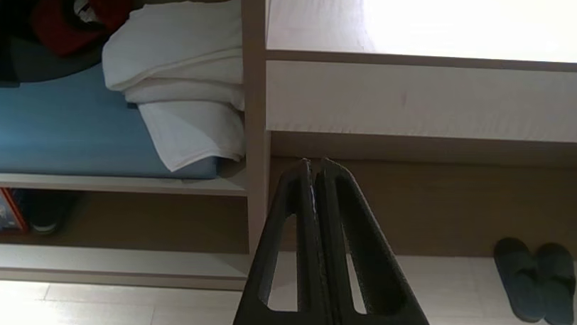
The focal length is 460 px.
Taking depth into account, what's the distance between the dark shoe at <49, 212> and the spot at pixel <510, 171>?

1.47m

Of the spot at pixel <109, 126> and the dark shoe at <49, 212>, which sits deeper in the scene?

The dark shoe at <49, 212>

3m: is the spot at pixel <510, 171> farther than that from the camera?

No

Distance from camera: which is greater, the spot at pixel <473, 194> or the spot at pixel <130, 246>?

The spot at pixel <473, 194>

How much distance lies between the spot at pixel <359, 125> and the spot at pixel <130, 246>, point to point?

0.77m

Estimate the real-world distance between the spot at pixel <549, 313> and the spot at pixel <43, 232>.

1.39m

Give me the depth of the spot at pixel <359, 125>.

0.81m

